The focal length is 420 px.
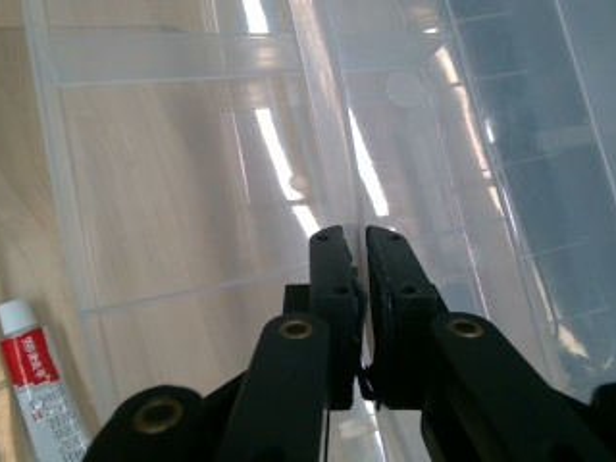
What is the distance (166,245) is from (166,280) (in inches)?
0.85

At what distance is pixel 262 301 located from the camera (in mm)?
276

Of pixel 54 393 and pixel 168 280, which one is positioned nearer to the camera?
pixel 54 393

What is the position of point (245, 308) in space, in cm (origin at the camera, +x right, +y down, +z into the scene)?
(-4.0, 5.0, 27.2)

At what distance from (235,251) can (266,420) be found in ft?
0.75

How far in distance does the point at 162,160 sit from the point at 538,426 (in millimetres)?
264

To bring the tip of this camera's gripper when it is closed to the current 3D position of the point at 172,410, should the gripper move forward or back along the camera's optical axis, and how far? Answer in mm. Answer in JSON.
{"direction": "back", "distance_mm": 53}

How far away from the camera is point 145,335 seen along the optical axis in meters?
0.25

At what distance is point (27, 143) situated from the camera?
9.96 inches

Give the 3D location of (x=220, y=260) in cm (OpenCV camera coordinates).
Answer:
(-5.6, 1.9, 27.3)

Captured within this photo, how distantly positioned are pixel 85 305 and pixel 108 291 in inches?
0.56

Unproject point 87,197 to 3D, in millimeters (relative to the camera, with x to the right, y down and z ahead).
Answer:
(-134, -21, 257)

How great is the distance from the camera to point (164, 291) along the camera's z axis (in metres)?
0.26

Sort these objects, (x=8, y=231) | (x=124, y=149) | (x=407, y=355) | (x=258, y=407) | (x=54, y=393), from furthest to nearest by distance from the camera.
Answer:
(x=124, y=149), (x=8, y=231), (x=54, y=393), (x=407, y=355), (x=258, y=407)

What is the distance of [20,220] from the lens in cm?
24.4

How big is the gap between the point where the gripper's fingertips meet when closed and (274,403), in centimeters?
6.0

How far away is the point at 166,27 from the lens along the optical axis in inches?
11.47

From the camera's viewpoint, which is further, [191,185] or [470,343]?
[191,185]

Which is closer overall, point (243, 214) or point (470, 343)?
point (470, 343)

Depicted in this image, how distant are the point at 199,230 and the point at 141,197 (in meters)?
0.04

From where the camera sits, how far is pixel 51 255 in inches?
9.67

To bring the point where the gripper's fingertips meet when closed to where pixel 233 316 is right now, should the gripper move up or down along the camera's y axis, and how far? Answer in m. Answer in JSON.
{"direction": "down", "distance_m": 0.048}

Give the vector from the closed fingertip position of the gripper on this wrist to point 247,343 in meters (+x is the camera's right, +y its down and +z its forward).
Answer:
(-0.050, 0.066, 0.158)

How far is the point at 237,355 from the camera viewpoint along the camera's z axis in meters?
0.27

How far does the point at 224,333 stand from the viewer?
26.6 centimetres

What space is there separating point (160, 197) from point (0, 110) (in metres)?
0.10

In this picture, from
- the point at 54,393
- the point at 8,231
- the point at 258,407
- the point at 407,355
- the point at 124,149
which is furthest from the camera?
the point at 124,149
